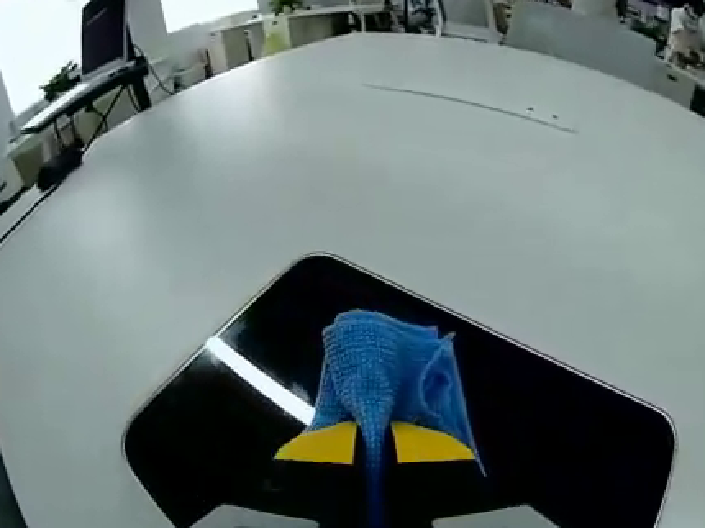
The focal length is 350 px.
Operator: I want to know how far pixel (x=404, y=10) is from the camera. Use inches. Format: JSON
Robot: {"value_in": 120.9}
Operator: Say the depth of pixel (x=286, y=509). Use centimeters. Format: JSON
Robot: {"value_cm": 5.9}
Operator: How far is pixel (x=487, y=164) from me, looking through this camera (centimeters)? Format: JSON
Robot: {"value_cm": 27.1}
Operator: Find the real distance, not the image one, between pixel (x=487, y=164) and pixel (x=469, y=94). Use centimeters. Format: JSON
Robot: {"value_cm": 21.4}
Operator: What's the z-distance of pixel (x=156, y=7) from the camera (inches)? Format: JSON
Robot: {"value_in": 120.6}
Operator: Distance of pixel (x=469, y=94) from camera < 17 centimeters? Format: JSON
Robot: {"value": false}
